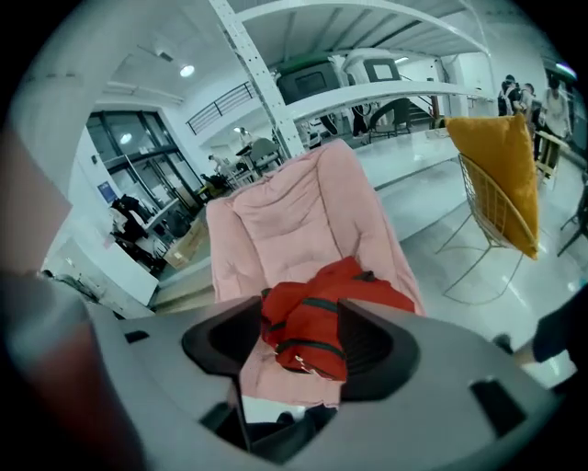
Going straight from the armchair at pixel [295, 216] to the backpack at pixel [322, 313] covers 34.6 cm.
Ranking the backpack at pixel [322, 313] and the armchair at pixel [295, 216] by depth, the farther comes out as the armchair.
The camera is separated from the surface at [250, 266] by 54.5 cm.
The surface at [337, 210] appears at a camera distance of 43.2 cm.
